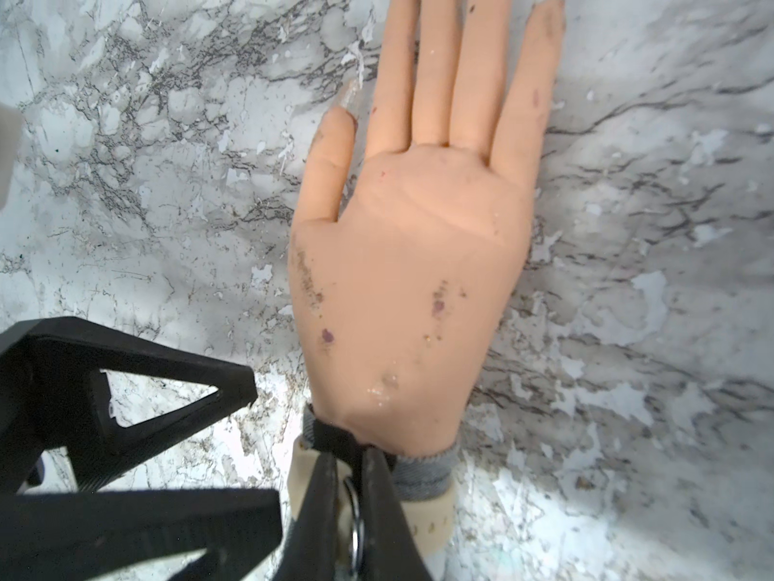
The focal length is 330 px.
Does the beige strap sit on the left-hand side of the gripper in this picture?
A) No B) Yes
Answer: A
